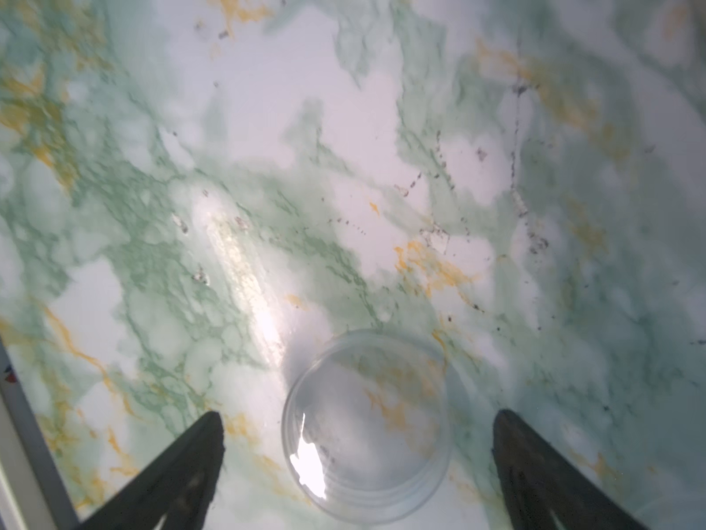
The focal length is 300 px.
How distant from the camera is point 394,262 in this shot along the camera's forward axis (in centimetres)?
12.4

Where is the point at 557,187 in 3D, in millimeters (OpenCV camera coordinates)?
(82, -29, 119)

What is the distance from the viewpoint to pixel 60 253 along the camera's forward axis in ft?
0.437

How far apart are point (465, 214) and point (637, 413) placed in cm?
10.2

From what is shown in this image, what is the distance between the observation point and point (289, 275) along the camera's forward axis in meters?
0.127

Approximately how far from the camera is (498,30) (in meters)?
0.118

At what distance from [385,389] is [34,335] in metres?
0.162

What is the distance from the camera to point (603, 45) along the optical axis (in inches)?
4.59

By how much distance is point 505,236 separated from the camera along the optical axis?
0.397ft

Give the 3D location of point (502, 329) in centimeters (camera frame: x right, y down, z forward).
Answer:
(6.1, 2.5, 12.3)

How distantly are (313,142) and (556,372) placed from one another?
13.4 centimetres

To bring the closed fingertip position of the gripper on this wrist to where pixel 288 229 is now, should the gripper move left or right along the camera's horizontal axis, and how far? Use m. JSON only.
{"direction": "left", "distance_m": 0.027}

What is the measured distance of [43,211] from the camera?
0.133 meters

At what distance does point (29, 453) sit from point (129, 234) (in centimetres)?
10.6

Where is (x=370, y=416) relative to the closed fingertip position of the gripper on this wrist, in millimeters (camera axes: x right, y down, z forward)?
(8, 12, 32)

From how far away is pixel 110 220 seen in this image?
0.131 metres

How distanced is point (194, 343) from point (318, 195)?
0.270 ft

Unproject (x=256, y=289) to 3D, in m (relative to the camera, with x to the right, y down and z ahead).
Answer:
(-0.042, 0.010, 0.128)

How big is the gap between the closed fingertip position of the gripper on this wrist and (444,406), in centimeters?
5.0

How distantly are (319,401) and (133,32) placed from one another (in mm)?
171

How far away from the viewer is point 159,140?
0.421 feet

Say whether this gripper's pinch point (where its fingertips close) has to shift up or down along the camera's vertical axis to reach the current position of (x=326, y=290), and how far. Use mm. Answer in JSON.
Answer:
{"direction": "up", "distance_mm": 39}
